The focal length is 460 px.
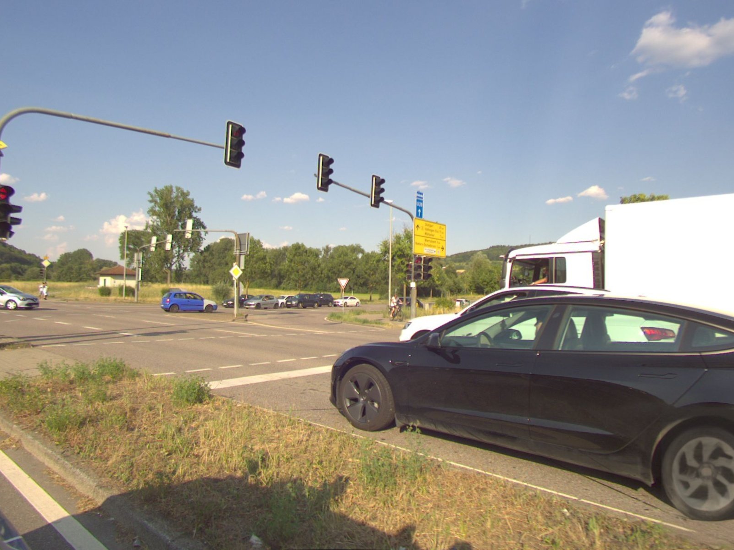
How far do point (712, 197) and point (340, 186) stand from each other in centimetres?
1194

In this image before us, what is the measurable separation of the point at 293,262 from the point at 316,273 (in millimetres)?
3864

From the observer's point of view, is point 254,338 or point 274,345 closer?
point 274,345

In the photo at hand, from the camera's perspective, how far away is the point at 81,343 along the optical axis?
11.5 metres

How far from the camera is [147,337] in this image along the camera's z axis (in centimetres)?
1384

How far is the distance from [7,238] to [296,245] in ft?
199

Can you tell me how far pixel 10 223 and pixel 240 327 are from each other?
1204cm

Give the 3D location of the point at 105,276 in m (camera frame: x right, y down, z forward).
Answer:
(-45.06, 0.17, 76.03)

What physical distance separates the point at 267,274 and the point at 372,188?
43.8 m

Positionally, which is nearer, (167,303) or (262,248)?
(167,303)

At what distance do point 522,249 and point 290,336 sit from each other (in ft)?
29.5

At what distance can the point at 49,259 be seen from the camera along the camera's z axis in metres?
45.8

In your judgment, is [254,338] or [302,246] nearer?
[254,338]

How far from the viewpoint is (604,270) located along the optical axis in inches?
374

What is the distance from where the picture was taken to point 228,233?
30.4 m

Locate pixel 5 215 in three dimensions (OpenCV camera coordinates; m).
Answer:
(-7.66, -1.22, 9.23)

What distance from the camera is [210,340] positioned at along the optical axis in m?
13.8

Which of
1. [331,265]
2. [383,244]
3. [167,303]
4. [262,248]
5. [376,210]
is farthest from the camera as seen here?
[331,265]

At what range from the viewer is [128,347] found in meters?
11.1

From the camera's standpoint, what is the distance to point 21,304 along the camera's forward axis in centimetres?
2636

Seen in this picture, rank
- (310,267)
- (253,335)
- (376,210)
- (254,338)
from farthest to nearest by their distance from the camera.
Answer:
(310,267) → (376,210) → (253,335) → (254,338)

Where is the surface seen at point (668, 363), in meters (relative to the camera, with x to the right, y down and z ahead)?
(2.86, 0.82, 4.56)

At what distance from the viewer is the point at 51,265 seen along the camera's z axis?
45832 mm
